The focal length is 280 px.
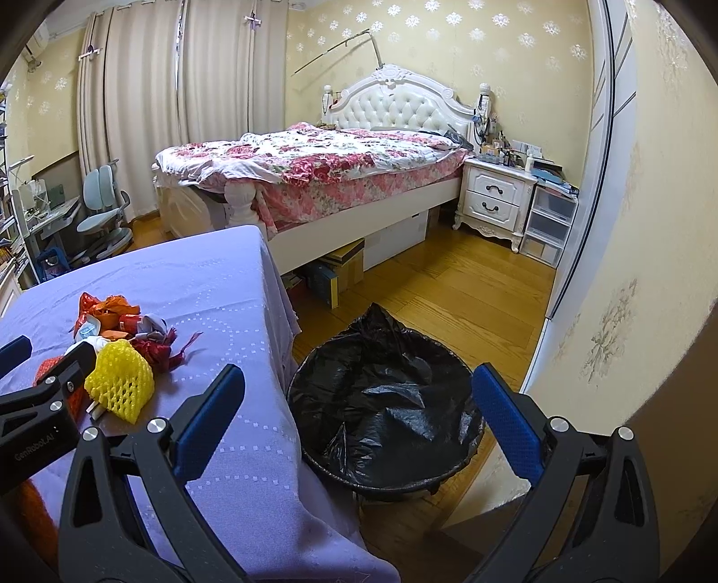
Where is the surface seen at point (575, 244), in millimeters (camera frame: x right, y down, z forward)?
(1045, -222, 1024)

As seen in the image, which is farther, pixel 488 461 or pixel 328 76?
pixel 328 76

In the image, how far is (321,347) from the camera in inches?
16.27

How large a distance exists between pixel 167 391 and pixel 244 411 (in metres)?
0.083

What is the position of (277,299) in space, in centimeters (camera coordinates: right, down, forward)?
(-14.3, 1.7, 46.6)

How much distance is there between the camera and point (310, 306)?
120.6 centimetres

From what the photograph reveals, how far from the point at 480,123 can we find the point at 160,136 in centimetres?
294.6

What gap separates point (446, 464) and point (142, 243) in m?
2.566

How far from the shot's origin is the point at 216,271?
35.3cm

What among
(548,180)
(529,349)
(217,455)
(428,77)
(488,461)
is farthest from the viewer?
(428,77)

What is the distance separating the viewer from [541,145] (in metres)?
1.557

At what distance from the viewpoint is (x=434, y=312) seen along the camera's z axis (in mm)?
1210

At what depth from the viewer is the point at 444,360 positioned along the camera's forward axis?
412mm

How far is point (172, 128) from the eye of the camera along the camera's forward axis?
1.960 m

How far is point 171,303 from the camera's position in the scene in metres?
0.294

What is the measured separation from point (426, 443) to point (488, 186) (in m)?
1.779

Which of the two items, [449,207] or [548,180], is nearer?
[548,180]
